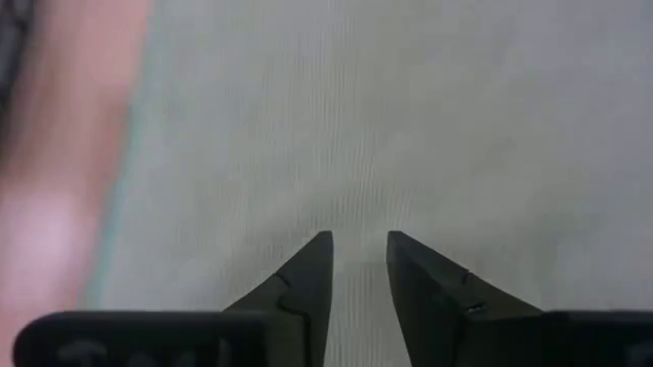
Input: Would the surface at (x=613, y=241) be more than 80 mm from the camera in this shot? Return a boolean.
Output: True
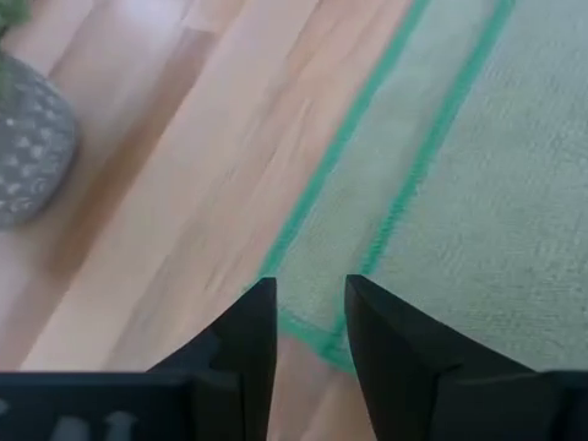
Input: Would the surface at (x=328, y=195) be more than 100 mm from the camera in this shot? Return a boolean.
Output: True
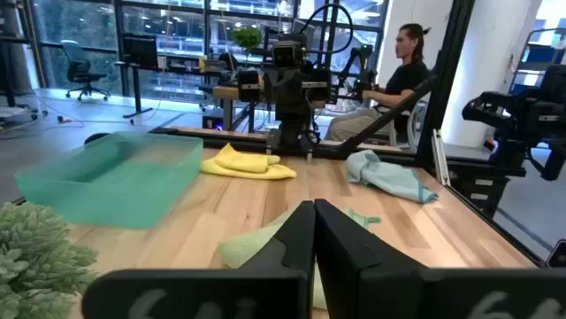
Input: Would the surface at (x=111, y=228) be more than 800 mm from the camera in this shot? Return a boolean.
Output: False
